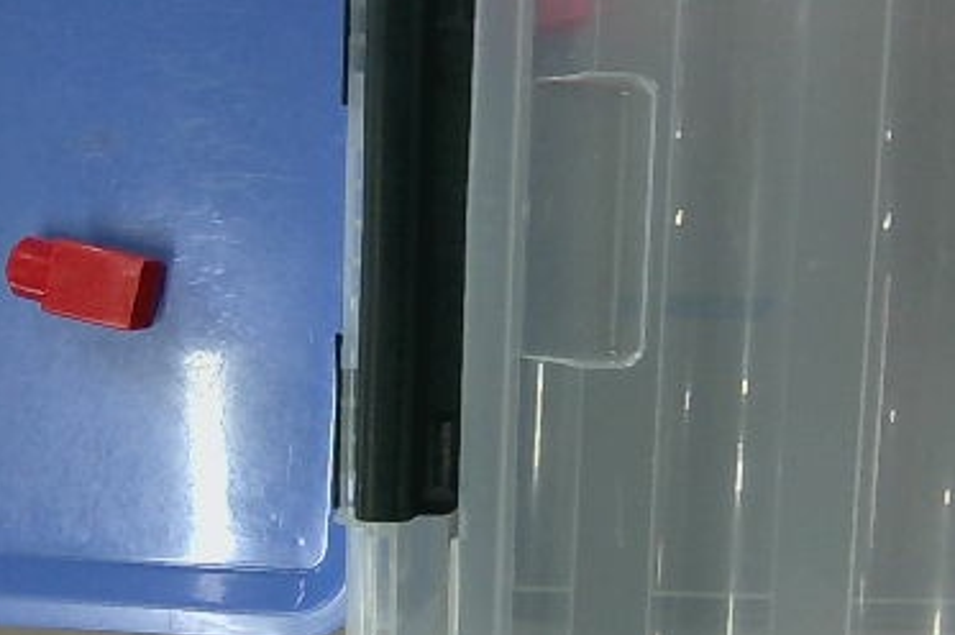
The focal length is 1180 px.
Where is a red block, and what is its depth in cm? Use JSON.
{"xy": [88, 282], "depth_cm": 49.0}
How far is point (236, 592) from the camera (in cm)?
52.2
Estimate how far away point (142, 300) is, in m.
0.50
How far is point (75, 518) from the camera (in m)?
0.53
